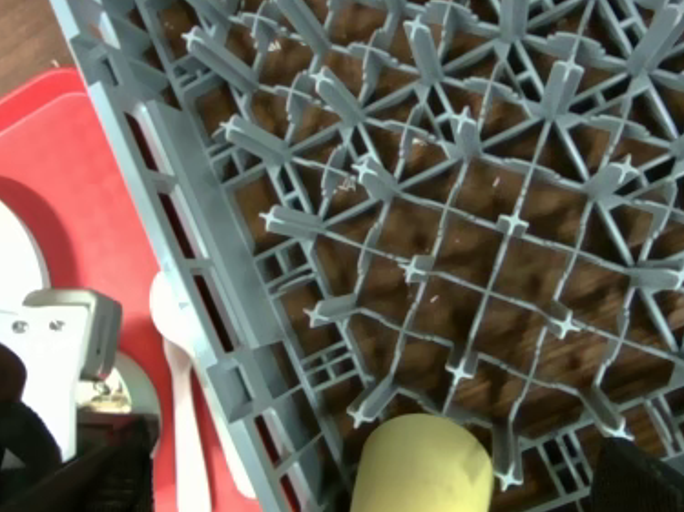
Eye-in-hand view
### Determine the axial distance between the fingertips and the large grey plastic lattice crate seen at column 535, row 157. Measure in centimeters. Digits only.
26.7

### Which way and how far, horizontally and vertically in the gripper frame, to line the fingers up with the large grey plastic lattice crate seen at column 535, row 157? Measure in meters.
right by 0.095; down by 0.024

